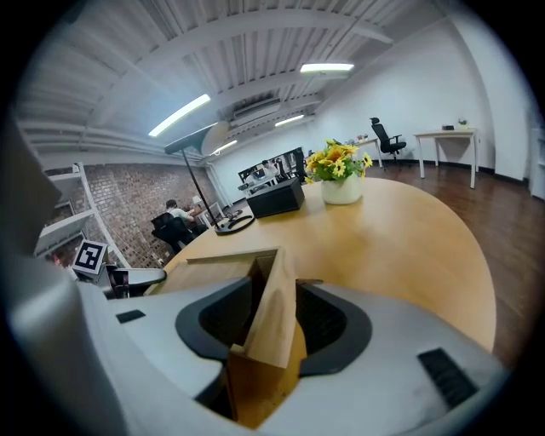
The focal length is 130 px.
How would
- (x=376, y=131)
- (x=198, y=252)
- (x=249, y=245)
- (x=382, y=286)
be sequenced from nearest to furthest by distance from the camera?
1. (x=382, y=286)
2. (x=249, y=245)
3. (x=198, y=252)
4. (x=376, y=131)

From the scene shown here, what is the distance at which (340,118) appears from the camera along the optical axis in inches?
132.52

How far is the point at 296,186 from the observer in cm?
48.0

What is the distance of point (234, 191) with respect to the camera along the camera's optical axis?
5585 millimetres

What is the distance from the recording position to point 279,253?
15.3 centimetres

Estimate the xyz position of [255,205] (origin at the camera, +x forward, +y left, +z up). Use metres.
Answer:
(0.527, 0.072, 0.042)

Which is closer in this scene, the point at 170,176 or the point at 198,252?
the point at 198,252

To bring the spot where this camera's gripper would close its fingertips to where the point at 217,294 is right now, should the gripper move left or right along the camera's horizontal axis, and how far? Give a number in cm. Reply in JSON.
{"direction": "left", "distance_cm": 2.8}

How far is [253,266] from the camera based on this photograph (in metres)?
0.171

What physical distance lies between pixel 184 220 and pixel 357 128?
493.4cm

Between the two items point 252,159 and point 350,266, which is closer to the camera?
point 350,266

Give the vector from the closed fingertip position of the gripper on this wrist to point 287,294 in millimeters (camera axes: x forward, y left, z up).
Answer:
(29, -23, -39)

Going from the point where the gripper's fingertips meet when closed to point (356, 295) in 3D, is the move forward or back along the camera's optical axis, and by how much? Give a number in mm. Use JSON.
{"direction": "back", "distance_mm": 45}

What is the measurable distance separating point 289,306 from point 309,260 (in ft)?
0.367

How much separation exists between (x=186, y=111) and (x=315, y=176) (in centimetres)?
247.9

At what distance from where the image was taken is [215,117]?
298.6 centimetres

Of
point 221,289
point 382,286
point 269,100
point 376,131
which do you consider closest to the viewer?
point 221,289

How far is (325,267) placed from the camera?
0.197m

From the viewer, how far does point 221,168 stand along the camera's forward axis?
5.288 metres

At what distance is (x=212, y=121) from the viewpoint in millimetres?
3077

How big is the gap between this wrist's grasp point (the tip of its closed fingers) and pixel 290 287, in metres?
0.064

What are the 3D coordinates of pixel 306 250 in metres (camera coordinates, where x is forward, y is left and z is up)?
(0.257, -0.068, -0.073)

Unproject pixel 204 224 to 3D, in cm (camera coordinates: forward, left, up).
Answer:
(245.8, 141.0, -18.0)

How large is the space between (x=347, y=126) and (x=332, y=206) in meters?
4.606

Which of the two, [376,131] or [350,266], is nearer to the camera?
[350,266]

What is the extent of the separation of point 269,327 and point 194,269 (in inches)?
7.75

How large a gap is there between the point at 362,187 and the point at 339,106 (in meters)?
4.699
